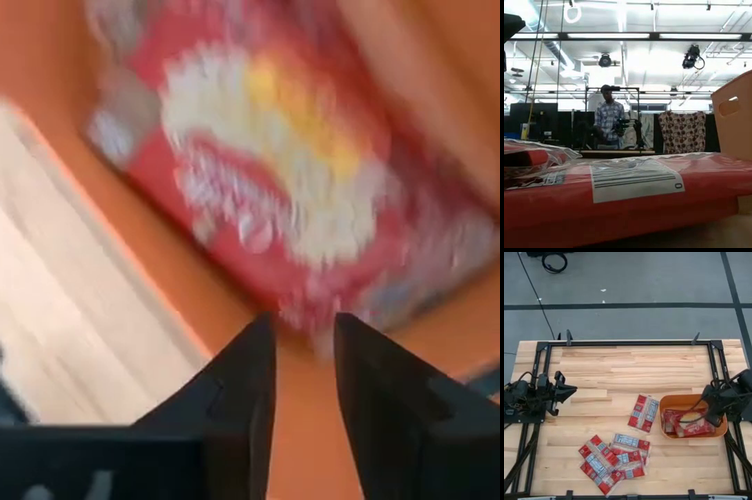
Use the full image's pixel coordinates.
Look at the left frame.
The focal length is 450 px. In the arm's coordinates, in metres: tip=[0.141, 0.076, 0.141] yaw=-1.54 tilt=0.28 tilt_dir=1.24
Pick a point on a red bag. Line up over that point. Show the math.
Red bag: at (283, 181)
Where the gripper would land: (351, 229)
Offset right in the picture ≈ -0.033 m
Offset up in the picture ≈ 0.022 m
Picture right, in the arm's axes = (cos(yaw), sin(yaw)) = (cos(-1.54), sin(-1.54)) = (0.031, -1.000)
Picture up, in the arm's axes = (-sin(yaw), cos(yaw)) = (1.000, 0.031)
Move = offset right · picture right + offset up · picture up = -0.033 · (0.031, -1.000) + 0.022 · (1.000, 0.031) = (0.021, 0.034) m
Target = tip + move = (0.141, 0.076) + (0.021, 0.034) = (0.162, 0.110) m
Distance to move = √(0.021² + 0.034²) = 0.040 m
Lined up before the move (within 0.02 m)? 0.040 ≥ 0.02, so no
